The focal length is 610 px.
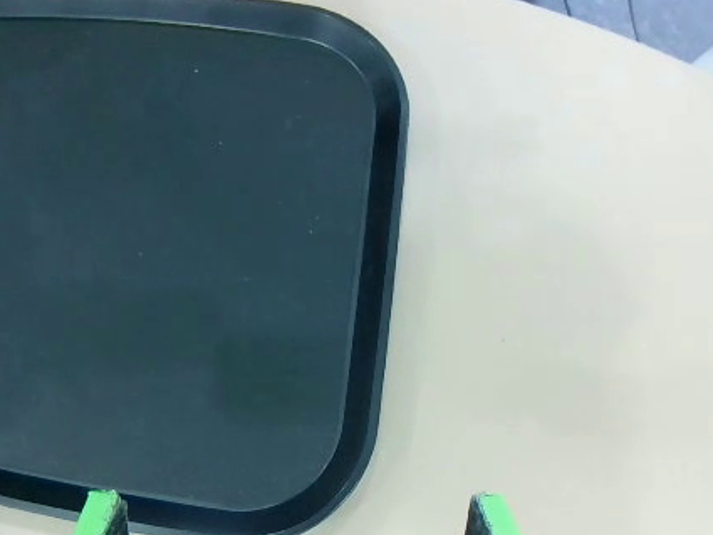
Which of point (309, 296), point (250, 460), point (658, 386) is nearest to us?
point (250, 460)

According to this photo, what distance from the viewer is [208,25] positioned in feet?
0.986

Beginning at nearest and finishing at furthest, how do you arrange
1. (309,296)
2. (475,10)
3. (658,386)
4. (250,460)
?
(250,460) < (309,296) < (658,386) < (475,10)

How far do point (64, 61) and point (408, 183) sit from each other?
0.193 meters

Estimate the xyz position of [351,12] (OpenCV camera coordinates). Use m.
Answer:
(-0.001, -0.144, 0.321)

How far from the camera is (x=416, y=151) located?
1.011ft

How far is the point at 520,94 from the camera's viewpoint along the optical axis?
328 mm

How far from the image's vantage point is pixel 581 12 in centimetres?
143.3

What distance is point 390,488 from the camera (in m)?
0.269

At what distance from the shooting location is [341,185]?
11.52 inches

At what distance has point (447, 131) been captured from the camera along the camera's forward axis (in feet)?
1.030

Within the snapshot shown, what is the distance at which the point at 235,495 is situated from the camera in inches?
9.90

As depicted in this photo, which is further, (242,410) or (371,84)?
(371,84)

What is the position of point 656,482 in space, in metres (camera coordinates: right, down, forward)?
(0.170, 0.115, 0.293)

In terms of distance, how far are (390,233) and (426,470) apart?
0.113 m

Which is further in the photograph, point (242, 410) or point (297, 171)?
point (297, 171)

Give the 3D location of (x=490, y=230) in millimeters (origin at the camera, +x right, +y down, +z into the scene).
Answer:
(69, -19, 306)

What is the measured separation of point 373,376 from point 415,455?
4.6cm

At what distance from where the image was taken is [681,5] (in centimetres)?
152.5

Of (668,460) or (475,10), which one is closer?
(668,460)

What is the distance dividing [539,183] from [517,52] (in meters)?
0.083

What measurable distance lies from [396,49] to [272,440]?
215mm

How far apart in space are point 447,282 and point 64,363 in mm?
186
